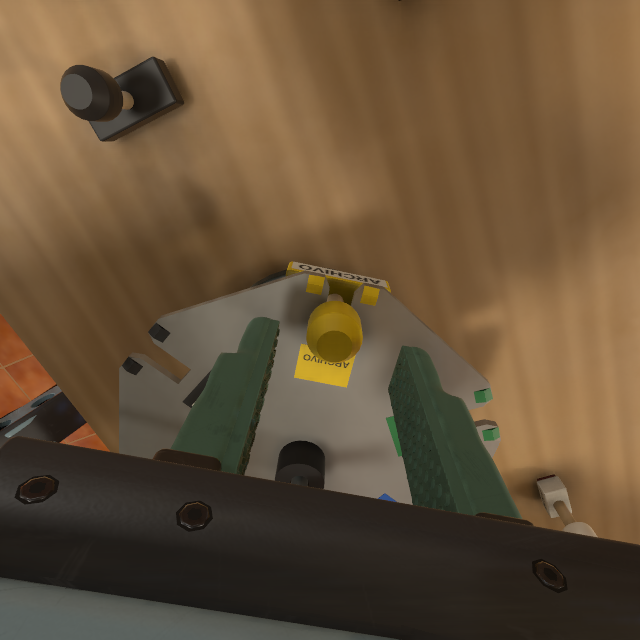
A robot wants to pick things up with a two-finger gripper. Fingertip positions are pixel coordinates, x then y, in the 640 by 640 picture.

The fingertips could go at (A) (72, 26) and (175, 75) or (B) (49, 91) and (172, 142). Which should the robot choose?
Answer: B

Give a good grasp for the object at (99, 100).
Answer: [[112, 48], [116, 145]]

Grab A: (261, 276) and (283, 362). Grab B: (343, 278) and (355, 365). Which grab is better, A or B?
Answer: B

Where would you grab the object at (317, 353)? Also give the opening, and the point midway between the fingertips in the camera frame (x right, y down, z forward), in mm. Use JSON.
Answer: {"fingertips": [[332, 280], [337, 367]], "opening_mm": 41, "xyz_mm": [6, 3, 173]}

